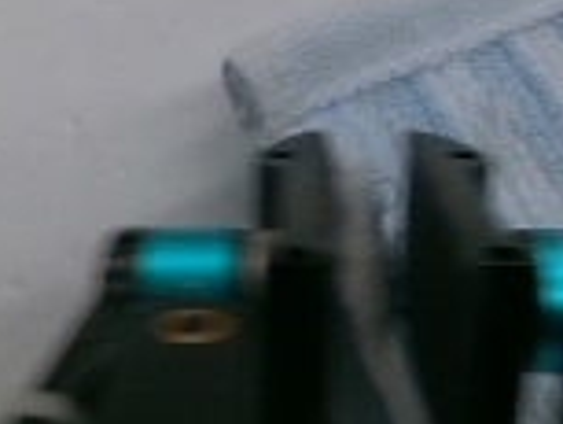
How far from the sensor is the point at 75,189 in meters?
0.117

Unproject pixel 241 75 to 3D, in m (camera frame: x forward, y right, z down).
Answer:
(0.124, -0.006, -0.021)

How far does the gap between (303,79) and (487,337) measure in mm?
52

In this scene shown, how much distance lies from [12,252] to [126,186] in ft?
0.060

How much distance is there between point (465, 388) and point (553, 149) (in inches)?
2.47

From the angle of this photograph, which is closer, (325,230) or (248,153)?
(325,230)

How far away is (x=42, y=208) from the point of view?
115 mm

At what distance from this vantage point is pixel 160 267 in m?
0.076

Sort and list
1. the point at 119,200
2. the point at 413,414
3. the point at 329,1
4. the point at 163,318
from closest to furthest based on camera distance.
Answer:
the point at 163,318 < the point at 413,414 < the point at 119,200 < the point at 329,1

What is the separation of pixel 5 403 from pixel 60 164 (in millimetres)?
35

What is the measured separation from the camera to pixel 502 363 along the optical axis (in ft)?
0.247

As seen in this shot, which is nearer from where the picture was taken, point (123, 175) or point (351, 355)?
point (351, 355)

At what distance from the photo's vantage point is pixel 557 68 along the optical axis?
135 millimetres

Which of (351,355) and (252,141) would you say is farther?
(252,141)

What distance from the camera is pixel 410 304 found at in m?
0.093

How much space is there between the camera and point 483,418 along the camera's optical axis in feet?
0.252

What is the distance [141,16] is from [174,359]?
0.277 feet

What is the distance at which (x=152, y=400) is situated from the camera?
5.9 cm

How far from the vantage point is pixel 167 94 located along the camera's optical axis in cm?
12.6

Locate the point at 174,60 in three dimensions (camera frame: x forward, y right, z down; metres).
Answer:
(0.129, -0.017, -0.025)

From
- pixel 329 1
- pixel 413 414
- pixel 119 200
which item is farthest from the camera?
pixel 329 1

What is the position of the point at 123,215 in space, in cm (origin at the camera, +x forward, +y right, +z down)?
(11.5, -2.3, 0.0)
